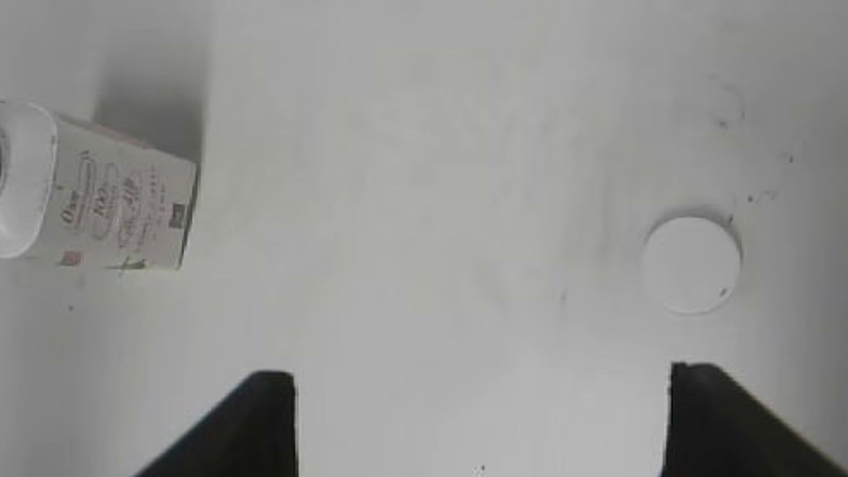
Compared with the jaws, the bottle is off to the left.
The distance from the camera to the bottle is 30 cm.
